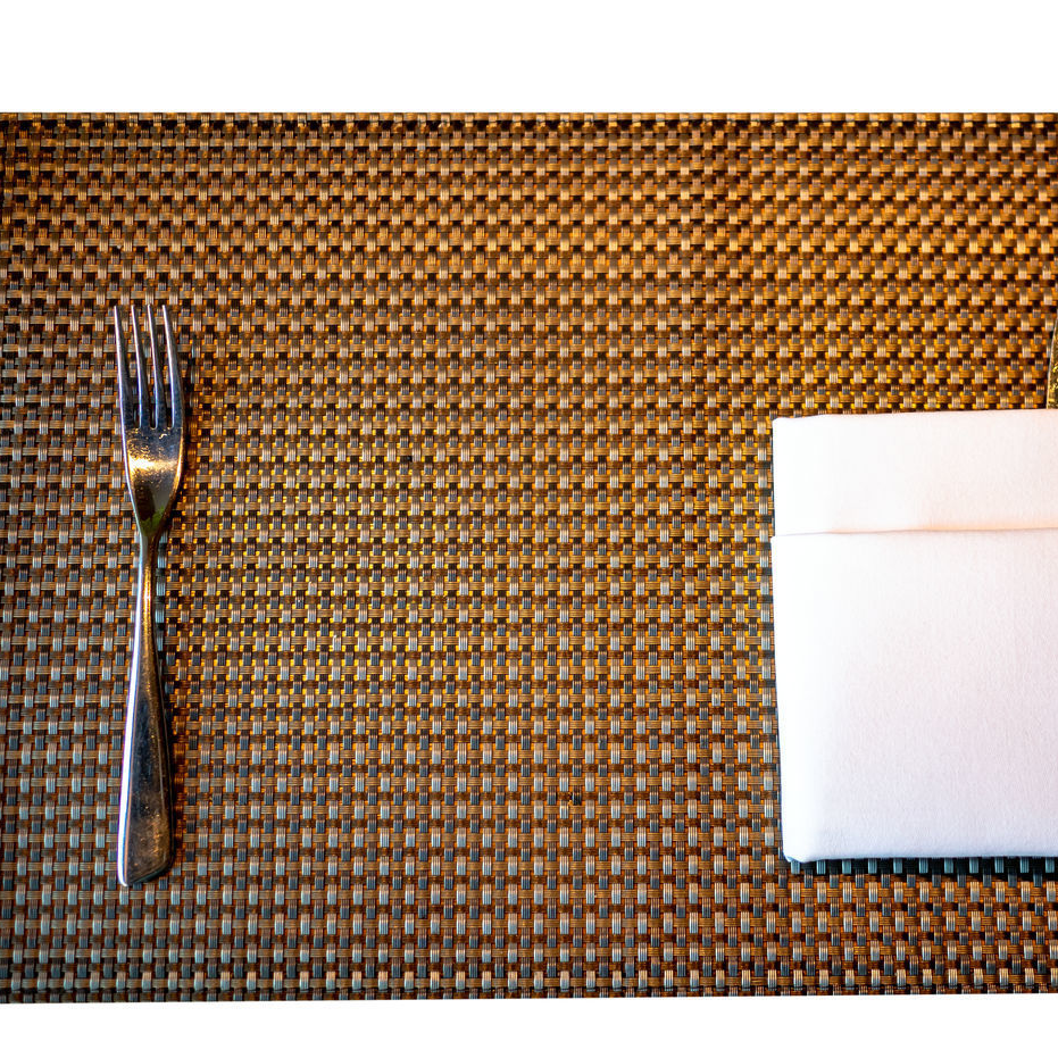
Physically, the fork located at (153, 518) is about 19 cm in length.
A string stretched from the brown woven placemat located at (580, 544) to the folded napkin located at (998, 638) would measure 14 cm.
